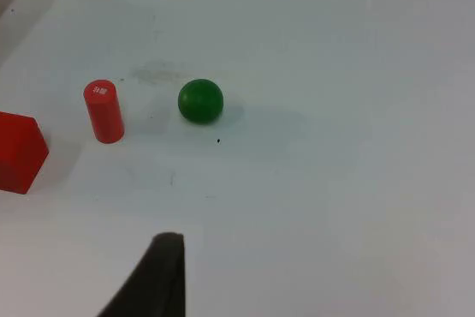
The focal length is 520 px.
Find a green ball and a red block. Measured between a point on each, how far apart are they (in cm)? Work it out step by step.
Green ball: pixel (201, 96), depth ~ 48.1 cm
Red block: pixel (3, 152), depth ~ 42.1 cm
Difference in the image plane ~ 16.5 cm
Depth difference = 48.1 - 42.1 = 6.0 cm
Total distance = sqrt(difference in the image plane**2 + depth difference**2) = sqrt(16.5**2 + 6.0**2) = 17.6 cm
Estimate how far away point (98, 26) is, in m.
0.602
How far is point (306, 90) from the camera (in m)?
0.535
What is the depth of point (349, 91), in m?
0.534
